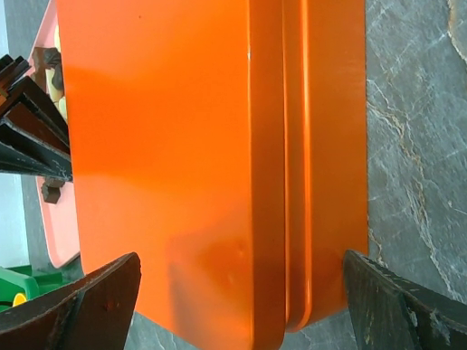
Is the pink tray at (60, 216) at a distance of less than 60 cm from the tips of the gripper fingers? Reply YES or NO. YES
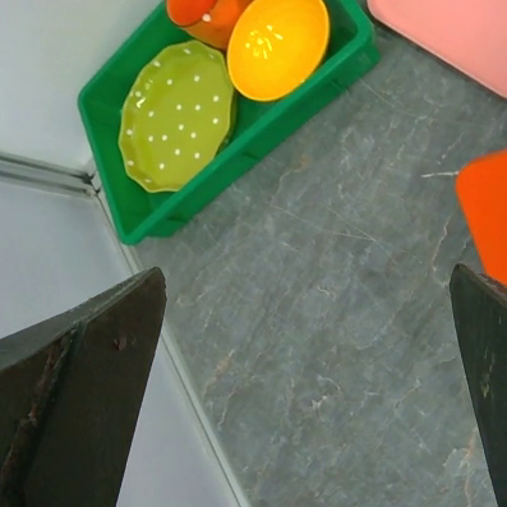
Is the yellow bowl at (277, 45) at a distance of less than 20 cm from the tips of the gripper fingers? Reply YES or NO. NO
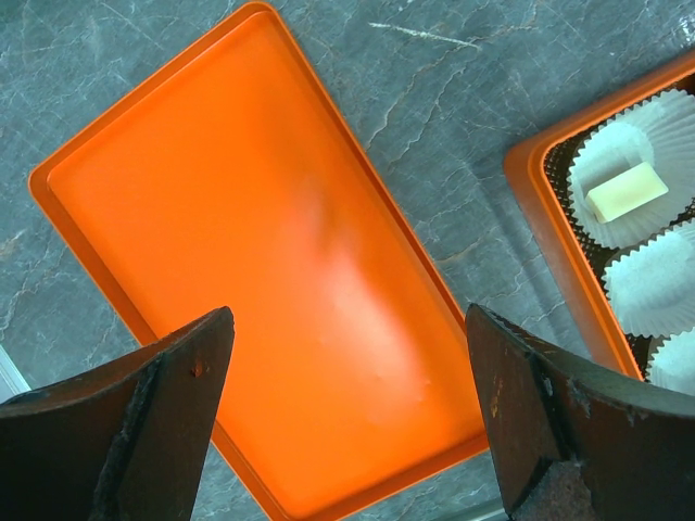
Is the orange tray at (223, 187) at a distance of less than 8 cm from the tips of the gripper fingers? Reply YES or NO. NO
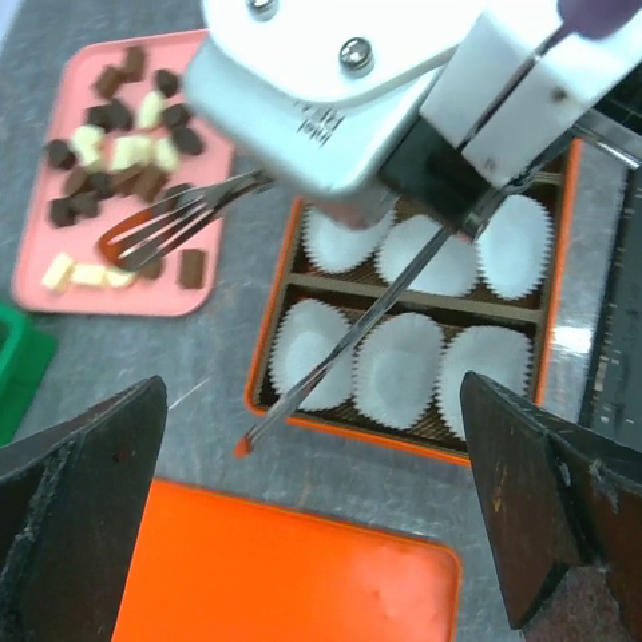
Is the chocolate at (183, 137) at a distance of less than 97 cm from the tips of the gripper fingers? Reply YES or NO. YES
